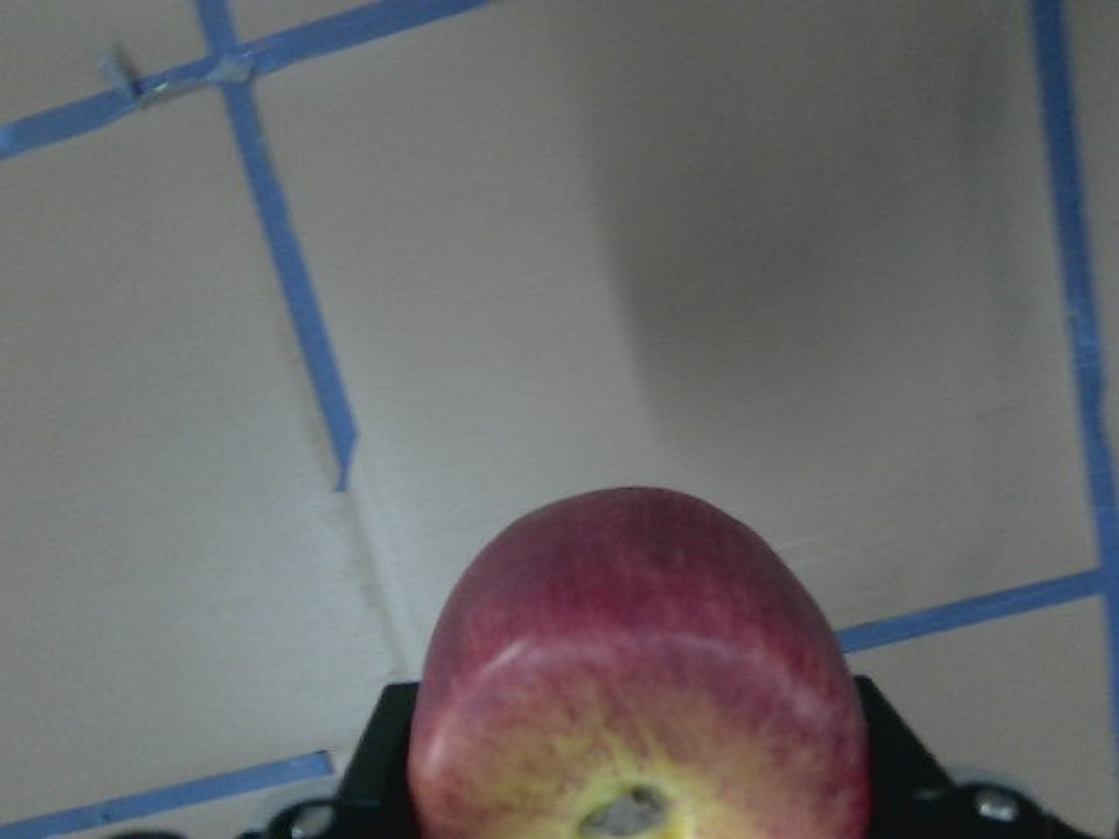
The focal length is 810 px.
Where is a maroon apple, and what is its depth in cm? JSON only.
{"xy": [635, 673], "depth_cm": 11.5}
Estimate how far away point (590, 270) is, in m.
0.263
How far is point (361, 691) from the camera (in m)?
0.299
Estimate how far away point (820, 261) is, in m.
0.261
